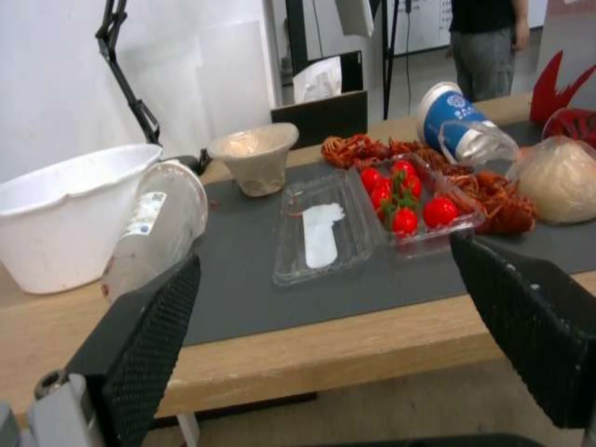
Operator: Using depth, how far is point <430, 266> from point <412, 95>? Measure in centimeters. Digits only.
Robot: 299.1
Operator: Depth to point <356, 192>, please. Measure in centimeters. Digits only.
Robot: 38.5
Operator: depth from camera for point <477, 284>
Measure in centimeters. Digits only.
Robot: 10.4
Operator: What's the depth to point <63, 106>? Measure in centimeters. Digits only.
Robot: 80.5
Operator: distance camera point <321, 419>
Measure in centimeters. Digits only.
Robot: 106.8
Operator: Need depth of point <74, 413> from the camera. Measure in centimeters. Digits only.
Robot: 6.2
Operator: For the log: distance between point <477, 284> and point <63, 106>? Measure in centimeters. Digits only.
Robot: 101.1
